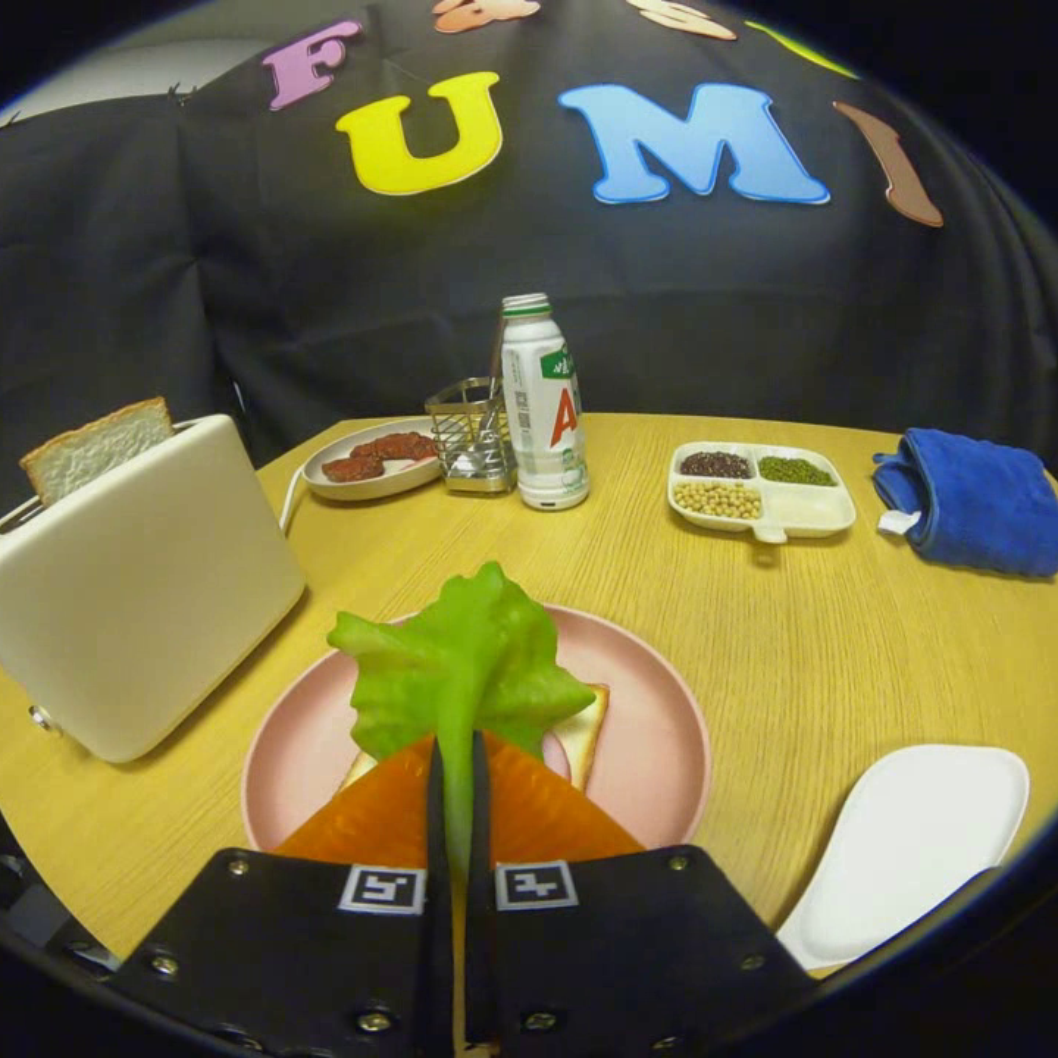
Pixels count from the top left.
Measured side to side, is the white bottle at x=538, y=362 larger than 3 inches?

no

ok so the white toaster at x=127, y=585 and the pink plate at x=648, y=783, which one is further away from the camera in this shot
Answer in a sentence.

Between the white toaster at x=127, y=585 and the pink plate at x=648, y=783, the greater distance from the camera belongs to the white toaster.

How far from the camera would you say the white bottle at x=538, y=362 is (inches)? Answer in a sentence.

The distance from the camera to the white bottle at x=538, y=362 is 13.1 inches.

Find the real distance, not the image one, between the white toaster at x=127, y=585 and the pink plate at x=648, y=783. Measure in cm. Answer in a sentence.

From the white toaster at x=127, y=585 to the pink plate at x=648, y=783 it is 28.6 centimetres.

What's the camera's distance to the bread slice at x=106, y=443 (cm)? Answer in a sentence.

The bread slice at x=106, y=443 lies at roughly 23.2 centimetres from the camera.

